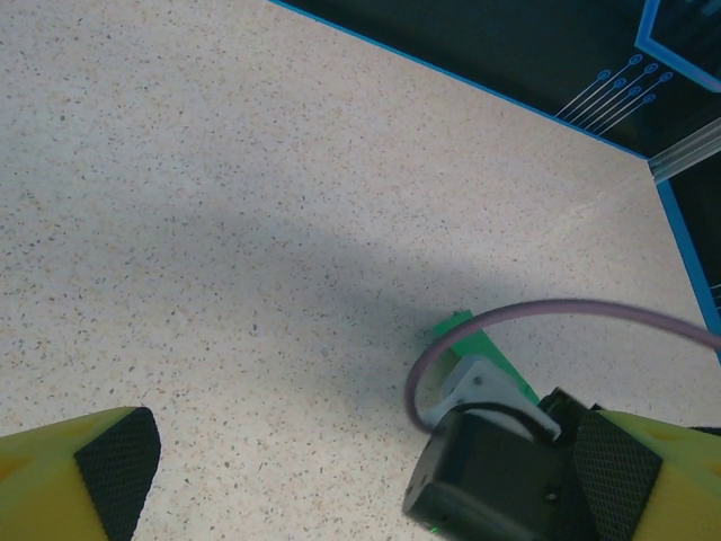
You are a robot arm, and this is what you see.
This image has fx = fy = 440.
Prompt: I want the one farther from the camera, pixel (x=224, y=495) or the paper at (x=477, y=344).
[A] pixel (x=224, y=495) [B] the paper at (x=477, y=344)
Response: [B] the paper at (x=477, y=344)

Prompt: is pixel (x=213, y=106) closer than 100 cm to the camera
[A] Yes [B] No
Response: [A] Yes

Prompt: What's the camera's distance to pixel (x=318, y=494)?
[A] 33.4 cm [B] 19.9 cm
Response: [A] 33.4 cm

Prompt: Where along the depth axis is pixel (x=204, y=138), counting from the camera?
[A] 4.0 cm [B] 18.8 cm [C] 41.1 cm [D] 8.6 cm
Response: [C] 41.1 cm

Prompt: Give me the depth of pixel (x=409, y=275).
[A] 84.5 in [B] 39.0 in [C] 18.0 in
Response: [C] 18.0 in

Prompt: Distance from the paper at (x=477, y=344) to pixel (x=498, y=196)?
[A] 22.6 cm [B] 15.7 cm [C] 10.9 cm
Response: [A] 22.6 cm

